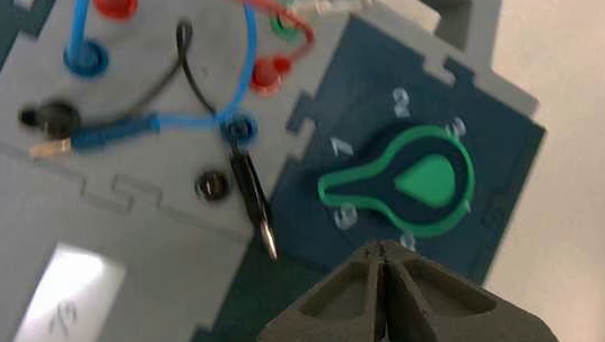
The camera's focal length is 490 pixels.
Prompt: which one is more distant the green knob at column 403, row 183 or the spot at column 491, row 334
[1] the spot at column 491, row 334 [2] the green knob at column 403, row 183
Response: 2

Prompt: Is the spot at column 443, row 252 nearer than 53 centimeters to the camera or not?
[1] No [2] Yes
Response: 2

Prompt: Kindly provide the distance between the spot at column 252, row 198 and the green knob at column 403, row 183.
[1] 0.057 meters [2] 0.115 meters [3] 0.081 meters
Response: 1

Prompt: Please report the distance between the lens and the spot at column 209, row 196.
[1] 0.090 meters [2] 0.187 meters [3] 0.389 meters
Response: 2

